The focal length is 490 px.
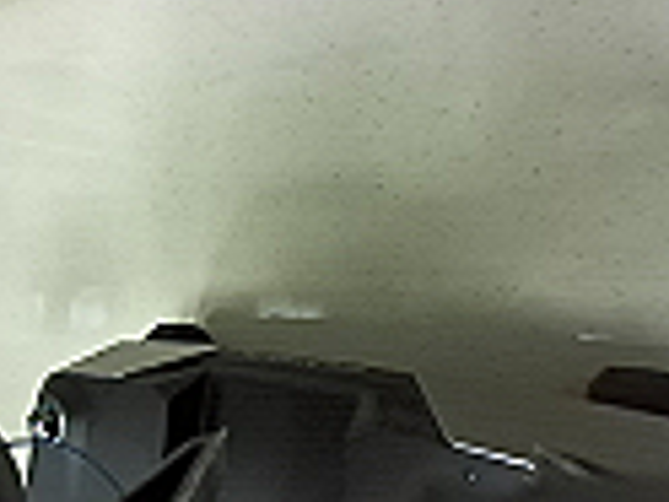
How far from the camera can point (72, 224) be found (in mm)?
1005

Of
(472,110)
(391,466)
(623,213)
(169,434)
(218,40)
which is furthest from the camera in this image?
(218,40)

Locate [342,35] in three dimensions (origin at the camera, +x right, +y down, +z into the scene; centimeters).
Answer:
(1.1, -31.1, 70.1)

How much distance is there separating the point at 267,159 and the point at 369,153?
0.572 ft

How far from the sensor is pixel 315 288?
713 mm

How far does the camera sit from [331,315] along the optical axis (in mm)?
698

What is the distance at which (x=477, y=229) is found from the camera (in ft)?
2.007

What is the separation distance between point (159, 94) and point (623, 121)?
0.727 meters

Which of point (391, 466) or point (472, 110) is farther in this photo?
point (472, 110)

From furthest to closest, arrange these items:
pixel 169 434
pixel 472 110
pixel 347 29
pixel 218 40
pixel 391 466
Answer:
pixel 218 40, pixel 347 29, pixel 472 110, pixel 169 434, pixel 391 466

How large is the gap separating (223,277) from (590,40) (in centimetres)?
59.3

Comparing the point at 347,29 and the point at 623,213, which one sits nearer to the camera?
the point at 623,213

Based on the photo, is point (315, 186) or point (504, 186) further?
point (315, 186)

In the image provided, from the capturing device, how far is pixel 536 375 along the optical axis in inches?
22.31

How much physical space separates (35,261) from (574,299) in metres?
1.082

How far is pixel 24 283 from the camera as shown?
1.096 meters

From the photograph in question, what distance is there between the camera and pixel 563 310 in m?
0.559

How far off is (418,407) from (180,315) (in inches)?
22.58

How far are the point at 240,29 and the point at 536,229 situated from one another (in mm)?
554

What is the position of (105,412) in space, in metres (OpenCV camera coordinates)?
(-0.248, 0.176, 0.512)

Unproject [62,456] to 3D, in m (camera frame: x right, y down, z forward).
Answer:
(-0.310, 0.234, 0.535)

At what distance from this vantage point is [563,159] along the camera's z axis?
0.569m

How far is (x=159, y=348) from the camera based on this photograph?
1.974 ft
